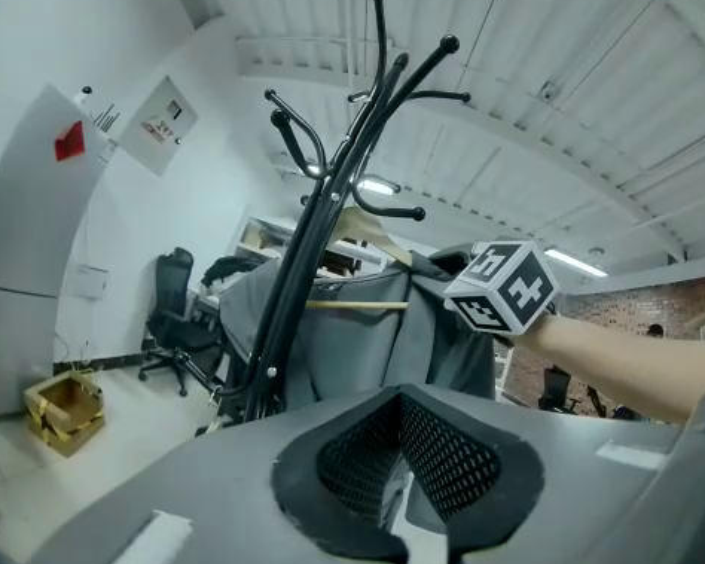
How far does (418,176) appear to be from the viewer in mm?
2533

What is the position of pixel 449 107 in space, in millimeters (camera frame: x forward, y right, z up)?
(1341, 707, 1351)

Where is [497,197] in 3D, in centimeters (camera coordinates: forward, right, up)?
(223.6, 171.9, 102.0)

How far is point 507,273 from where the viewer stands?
0.517 feet

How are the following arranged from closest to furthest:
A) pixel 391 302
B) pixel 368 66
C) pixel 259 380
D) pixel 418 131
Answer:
pixel 259 380 < pixel 391 302 < pixel 368 66 < pixel 418 131

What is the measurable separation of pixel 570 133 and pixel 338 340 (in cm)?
217.3

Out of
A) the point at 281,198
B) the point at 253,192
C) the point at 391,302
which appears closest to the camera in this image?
the point at 391,302

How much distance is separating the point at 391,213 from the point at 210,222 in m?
2.663

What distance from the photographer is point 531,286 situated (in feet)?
0.520

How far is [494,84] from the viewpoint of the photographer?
103.0 cm

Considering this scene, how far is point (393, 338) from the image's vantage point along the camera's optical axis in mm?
316

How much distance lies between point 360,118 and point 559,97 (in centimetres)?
176.1

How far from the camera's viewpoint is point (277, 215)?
12.461 feet

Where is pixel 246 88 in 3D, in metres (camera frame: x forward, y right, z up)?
(1.819, -1.191, 1.949)

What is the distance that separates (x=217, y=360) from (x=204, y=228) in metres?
1.622

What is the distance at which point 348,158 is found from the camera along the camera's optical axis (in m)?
0.294

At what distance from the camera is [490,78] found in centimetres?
100.5

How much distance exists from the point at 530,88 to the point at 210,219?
315.1 cm

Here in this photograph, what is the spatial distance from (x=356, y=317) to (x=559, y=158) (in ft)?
7.133

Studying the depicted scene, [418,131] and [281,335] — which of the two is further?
[418,131]

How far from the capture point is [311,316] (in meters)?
0.342

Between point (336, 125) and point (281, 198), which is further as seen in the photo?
point (281, 198)

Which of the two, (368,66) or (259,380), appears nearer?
(259,380)
